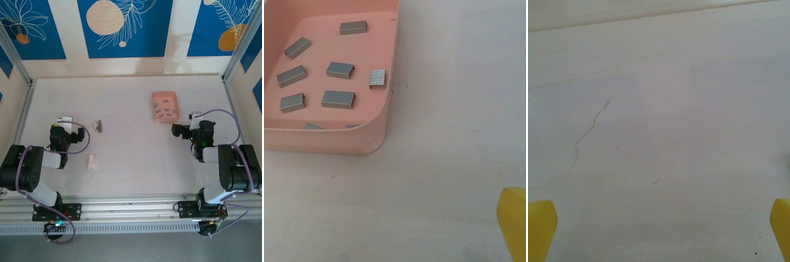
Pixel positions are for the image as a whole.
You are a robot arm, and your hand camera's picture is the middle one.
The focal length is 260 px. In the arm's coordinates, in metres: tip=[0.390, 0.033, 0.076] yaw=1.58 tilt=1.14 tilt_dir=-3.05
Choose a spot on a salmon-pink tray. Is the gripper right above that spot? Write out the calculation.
Salmon-pink tray: at (375, 127)
Spot straight below the gripper: (389, 236)
Offset right in the picture: about -0.002 m
Offset up in the picture: about 0.052 m
Picture right, in the arm's axes = (cos(yaw), sin(yaw)) = (cos(1.58), sin(1.58)) = (-0.009, 1.000)
Picture up, in the arm's axes = (-sin(yaw), cos(yaw)) = (-1.000, -0.009)
Move = offset right * picture right + offset up * picture up = -0.002 * (-0.009, 1.000) + 0.052 * (-1.000, -0.009) = (-0.052, -0.002) m
Goal = tip + move = (0.390, 0.033) + (-0.052, -0.002) = (0.338, 0.031) m
Distance to move = sqrt((-0.052)^2 + (-0.002)^2) = 0.052 m
Lined up (within 0.02 m)? 0.052 >= 0.02, so no
